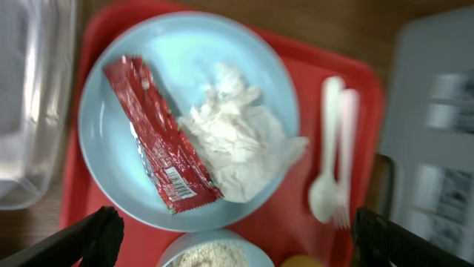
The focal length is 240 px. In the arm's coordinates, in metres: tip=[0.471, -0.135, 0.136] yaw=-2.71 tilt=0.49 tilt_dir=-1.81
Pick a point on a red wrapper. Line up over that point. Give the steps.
Red wrapper: pixel (187, 189)
Where the gripper would land: (195, 166)
Offset right in the picture ≈ -0.006 m
Offset up in the picture ≈ -0.020 m
Picture right, in the arm's axes = (cos(yaw), sin(yaw)) = (cos(-2.71), sin(-2.71)) = (-0.908, -0.418)
Picture up, in the arm's axes = (-sin(yaw), cos(yaw)) = (0.418, -0.908)
Move = offset right × picture right + offset up × picture up = -0.006 × (-0.908, -0.418) + (-0.020) × (0.418, -0.908) = (-0.003, 0.021) m
Target = tip + move = (0.471, -0.135) + (-0.003, 0.021) = (0.468, -0.114) m
Length of the move = √((-0.003)² + 0.021²) = 0.021 m
Lined up to begin with (within 0.02 m)? 0.021 ≥ 0.02, so no
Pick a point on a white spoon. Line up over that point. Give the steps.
White spoon: pixel (323, 189)
Where the gripper would land: (195, 166)
Offset right in the picture ≈ 0.143 m
Offset up in the picture ≈ -0.039 m
Picture right, in the arm's axes = (cos(yaw), sin(yaw)) = (cos(-2.71), sin(-2.71)) = (-0.908, -0.418)
Picture up, in the arm's axes = (-sin(yaw), cos(yaw)) = (0.418, -0.908)
Move = offset right × picture right + offset up × picture up = 0.143 × (-0.908, -0.418) + (-0.039) × (0.418, -0.908) = (-0.146, -0.024) m
Target = tip + move = (0.471, -0.135) + (-0.146, -0.024) = (0.325, -0.159) m
Length of the move = √((-0.146)² + (-0.024)²) = 0.148 m
Lined up to begin with (within 0.02 m)? 0.148 ≥ 0.02, so no
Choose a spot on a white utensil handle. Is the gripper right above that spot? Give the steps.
White utensil handle: pixel (333, 84)
Where the gripper would land: (195, 166)
Offset right in the picture ≈ 0.148 m
Offset up in the picture ≈ 0.074 m
Picture right, in the arm's axes = (cos(yaw), sin(yaw)) = (cos(-2.71), sin(-2.71)) = (-0.908, -0.418)
Picture up, in the arm's axes = (-sin(yaw), cos(yaw)) = (0.418, -0.908)
Move = offset right × picture right + offset up × picture up = 0.148 × (-0.908, -0.418) + 0.074 × (0.418, -0.908) = (-0.103, -0.129) m
Target = tip + move = (0.471, -0.135) + (-0.103, -0.129) = (0.368, -0.264) m
Length of the move = √((-0.103)² + (-0.129)²) = 0.165 m
Lined up (within 0.02 m)? 0.165 ≥ 0.02, so no
